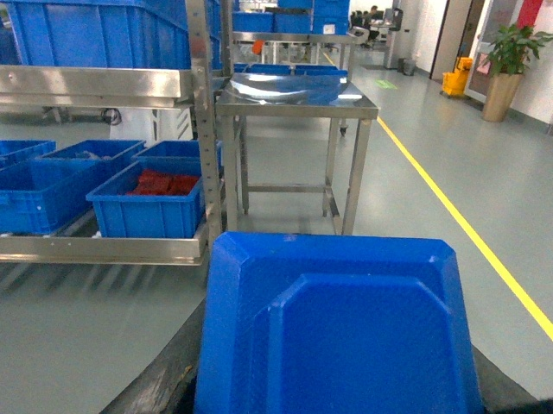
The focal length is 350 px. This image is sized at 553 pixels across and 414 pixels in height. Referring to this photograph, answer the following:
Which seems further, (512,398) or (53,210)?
(53,210)

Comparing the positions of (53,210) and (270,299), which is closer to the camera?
(270,299)

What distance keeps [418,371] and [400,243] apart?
0.080ft

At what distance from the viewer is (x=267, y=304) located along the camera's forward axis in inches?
2.53

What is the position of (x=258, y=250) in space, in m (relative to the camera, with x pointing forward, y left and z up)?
(0.065, 0.005, -0.007)

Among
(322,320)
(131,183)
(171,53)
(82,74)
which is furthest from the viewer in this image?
(131,183)

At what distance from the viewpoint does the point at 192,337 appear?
0.070 meters

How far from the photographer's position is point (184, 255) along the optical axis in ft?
4.067

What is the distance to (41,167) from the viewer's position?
1538mm

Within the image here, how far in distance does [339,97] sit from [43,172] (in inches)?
51.85

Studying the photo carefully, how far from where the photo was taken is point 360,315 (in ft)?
0.206

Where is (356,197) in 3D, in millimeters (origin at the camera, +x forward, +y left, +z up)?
(1367, -285, 71)

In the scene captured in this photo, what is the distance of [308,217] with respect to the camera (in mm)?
2084

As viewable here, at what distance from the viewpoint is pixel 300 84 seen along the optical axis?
5.000ft

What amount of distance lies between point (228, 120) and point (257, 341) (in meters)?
1.201

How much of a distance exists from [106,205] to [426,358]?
4.190ft

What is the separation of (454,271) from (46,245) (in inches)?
55.87

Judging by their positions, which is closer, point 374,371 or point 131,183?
point 374,371

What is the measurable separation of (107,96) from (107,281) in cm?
93.4

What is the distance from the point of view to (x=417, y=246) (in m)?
0.070

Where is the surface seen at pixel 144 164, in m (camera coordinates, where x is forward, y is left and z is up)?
(1.595, 0.632, 0.233)

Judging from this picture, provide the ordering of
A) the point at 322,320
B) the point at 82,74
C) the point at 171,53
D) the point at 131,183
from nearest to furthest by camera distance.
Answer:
the point at 322,320, the point at 82,74, the point at 171,53, the point at 131,183

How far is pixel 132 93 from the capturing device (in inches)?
36.67
